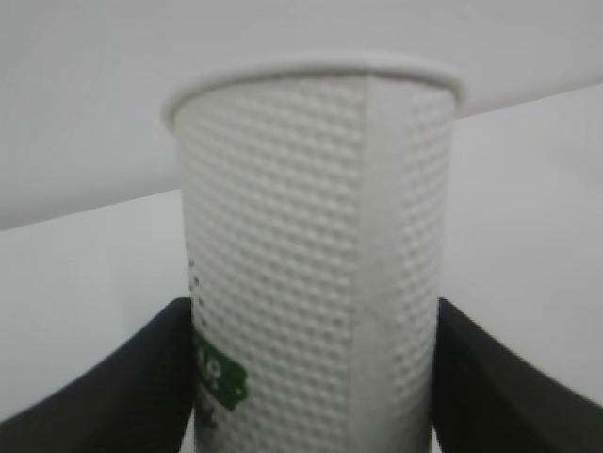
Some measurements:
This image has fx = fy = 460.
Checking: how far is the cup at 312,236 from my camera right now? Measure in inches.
2.9 inches.

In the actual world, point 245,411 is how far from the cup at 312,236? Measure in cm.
3.5 centimeters.

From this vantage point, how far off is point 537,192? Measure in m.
0.333 meters.

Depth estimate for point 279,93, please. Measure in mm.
72 millimeters.

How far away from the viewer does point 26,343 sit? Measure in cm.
21.4 centimeters.

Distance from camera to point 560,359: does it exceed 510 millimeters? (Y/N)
N.

